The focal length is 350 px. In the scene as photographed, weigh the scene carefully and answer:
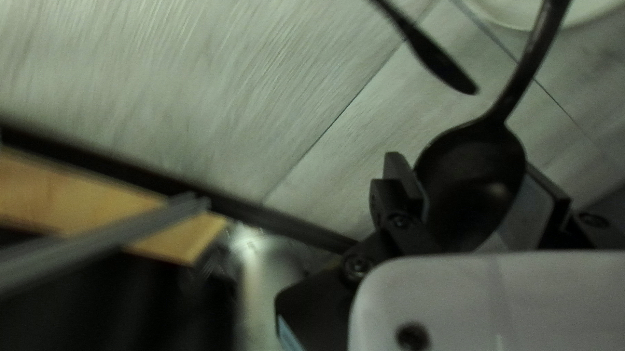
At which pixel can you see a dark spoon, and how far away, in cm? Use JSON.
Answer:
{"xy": [522, 73], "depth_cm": 13.3}

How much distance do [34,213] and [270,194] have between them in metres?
0.27

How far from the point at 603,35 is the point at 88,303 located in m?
0.63

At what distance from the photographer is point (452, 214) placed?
0.14m

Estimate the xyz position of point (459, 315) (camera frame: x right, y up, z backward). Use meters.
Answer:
(0.030, -0.028, -0.069)

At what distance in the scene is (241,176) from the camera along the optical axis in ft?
1.33

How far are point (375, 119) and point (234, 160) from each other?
0.16 meters

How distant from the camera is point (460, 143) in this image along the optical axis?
0.13 meters

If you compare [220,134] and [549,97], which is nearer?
[220,134]

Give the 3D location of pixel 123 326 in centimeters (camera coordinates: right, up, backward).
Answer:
(-21.0, -17.6, -39.9)

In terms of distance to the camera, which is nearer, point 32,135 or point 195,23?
point 195,23

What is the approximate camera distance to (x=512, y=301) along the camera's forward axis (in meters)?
0.07

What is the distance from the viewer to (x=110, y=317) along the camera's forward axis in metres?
0.40

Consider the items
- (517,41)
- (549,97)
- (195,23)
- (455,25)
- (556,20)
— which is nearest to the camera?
(556,20)

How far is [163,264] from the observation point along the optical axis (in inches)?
19.42

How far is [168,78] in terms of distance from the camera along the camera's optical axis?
0.31 metres

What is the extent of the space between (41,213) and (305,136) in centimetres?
31.2

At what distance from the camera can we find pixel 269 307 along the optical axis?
44.9 cm
